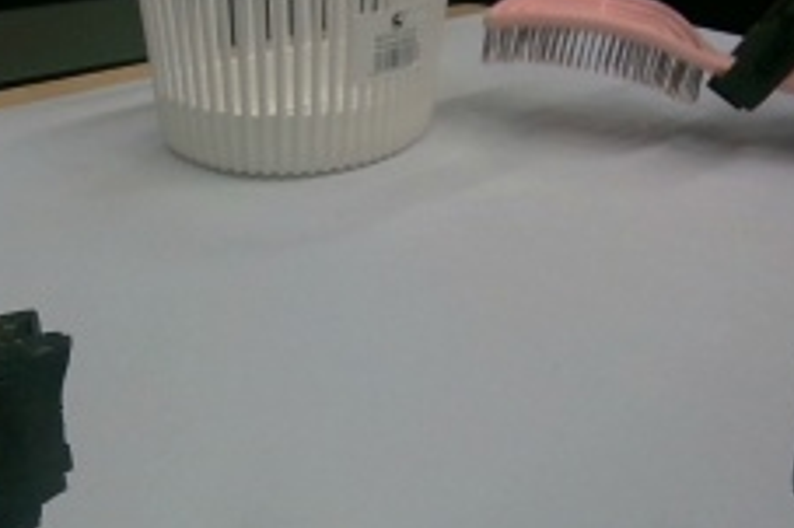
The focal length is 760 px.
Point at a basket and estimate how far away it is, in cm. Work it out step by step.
Location: (285, 50)
Endpoints: (145, 36), (442, 36)
Apparent span = 442 - 145 = 297 px
Actual span: about 14.0 cm
Depth = focal length * actual span / apparent span = 760 * 14.0 / 297 = 35.8 cm
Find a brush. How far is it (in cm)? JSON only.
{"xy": [592, 26], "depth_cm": 38.0}
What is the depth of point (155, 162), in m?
0.377
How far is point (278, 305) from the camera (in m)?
0.272
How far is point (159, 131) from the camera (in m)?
0.414
